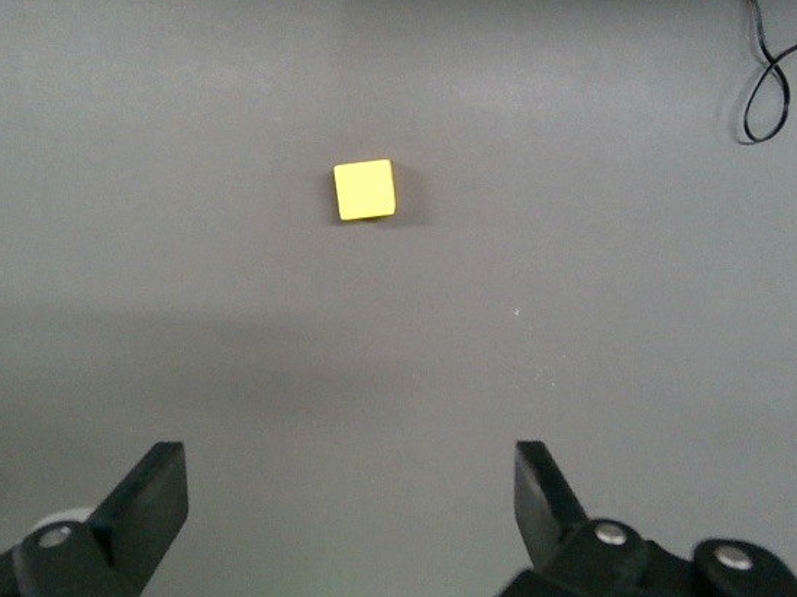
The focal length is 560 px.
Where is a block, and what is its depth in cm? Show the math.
Pixel: (364, 184)
Endpoints: (337, 193), (393, 186)
Span in pixels = √((393 - 337)² + (193 - 186)²) = 56 px
Actual span ≈ 5.1 cm
Depth = focal length · actual span / span in pixels = 560 · 5.1 / 56 = 51.0 cm
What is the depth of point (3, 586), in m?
0.100
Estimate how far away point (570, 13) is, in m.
0.524
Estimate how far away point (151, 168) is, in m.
0.572
